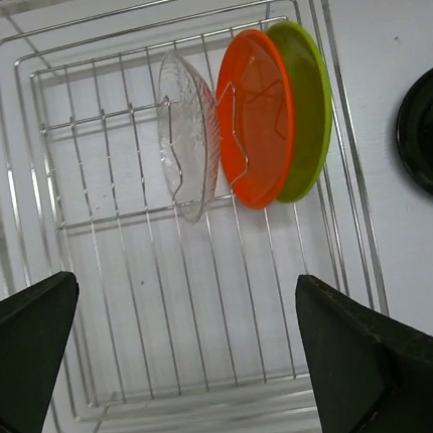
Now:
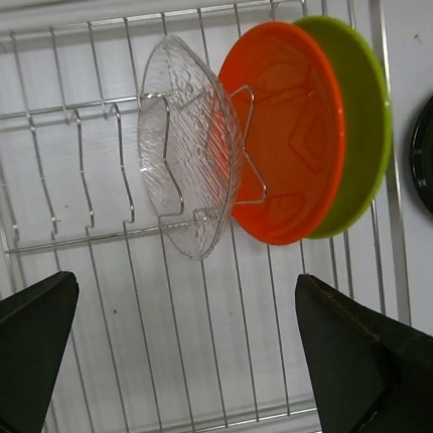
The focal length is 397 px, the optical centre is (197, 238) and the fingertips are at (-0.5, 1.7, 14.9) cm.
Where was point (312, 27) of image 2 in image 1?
[277, 33]
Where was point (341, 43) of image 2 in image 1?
[299, 44]
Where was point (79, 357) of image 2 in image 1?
[111, 322]
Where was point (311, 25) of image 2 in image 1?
[276, 31]
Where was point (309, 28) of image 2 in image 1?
[274, 34]
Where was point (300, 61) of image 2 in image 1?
[268, 61]
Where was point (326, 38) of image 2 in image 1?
[287, 41]
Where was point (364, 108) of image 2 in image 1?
[319, 95]
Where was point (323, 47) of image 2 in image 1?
[280, 48]
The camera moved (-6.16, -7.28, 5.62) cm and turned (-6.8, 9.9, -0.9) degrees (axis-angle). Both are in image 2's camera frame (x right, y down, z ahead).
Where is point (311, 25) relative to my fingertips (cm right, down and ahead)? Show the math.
Same point in image 1: (276, 31)
Lens distortion: small
Without the rotation = (276, 31) rotated by (6.8, -9.9, 0.9) degrees = (213, -27)
Parallax in x = 213 - 311 = -98 px
Pixels from centre = 213 - 197 = 16 px
Depth = (focal length × move right - pixels from centre × move ahead) / parallax = (397 × (-6.16) - 16 × 5.62) / (-98) = (-2445.52 - 89.92) / (-98) = -2535.44 / (-98) = 25.9 cm
Right of the camera ≈ 7.5 cm
Down from the camera ≈ -14.1 cm
Offset = (right, down, depth) - fingertips = (7.5, -14.1, 25.9) - (-0.5, 1.7, 14.9) = (8.0, -15.8, 11.0) cm
Between the fingers? no
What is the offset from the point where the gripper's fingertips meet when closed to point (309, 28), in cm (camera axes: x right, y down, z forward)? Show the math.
Same point in image 1: (274, 34)
Lens distortion: small
Without the rotation = (274, 34) rotated by (6.8, -9.9, 0.9) degrees = (211, -24)
Parallax in x = 211 - 309 = -98 px
Pixels from centre = 211 - 197 = 14 px
Depth = (focal length × move right - pixels from centre × move ahead) / parallax = (397 × (-6.16) - 14 × 5.62) / (-98) = (-2445.52 - 78.68) / (-98) = -2524.2 / (-98) = 25.8 cm
Right of the camera ≈ 7.4 cm
Down from the camera ≈ -13.8 cm
Offset = (right, down, depth) - fingertips = (7.4, -13.8, 25.8) - (-0.5, 1.7, 14.9) = (7.9, -15.5, 10.9) cm
Between the fingers? no
